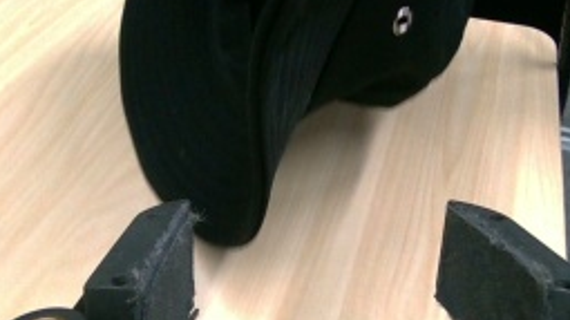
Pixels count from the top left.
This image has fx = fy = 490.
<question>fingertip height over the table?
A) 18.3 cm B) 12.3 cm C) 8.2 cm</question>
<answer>B)</answer>
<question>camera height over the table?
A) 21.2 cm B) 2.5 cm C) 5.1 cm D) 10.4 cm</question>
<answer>A)</answer>
